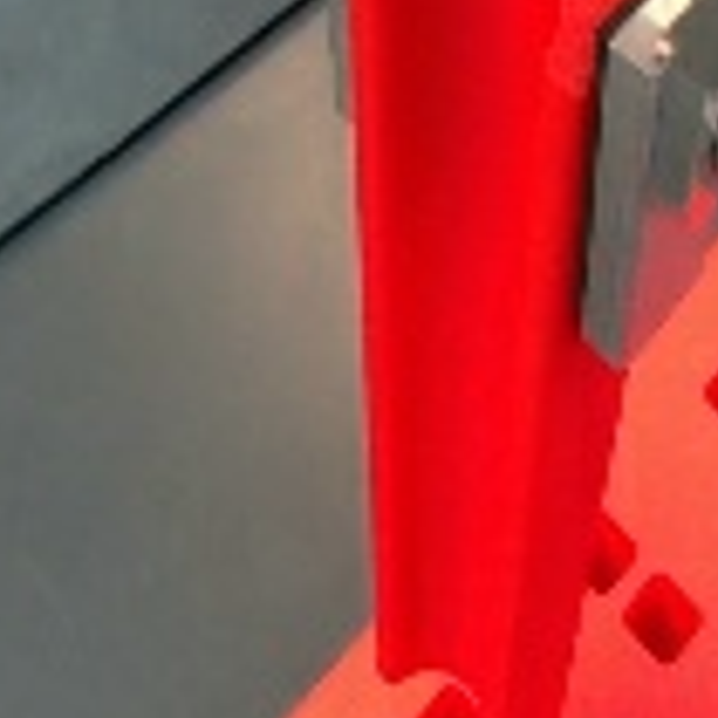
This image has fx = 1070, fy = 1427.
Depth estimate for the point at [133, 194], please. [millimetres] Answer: About 477 mm.
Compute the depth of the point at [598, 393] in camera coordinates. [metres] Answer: About 0.149 m.
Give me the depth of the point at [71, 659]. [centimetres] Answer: About 37.3 cm.
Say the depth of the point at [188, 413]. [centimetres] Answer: About 41.7 cm.
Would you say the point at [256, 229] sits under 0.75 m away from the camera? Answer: Yes.
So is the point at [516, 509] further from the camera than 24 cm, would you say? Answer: No.
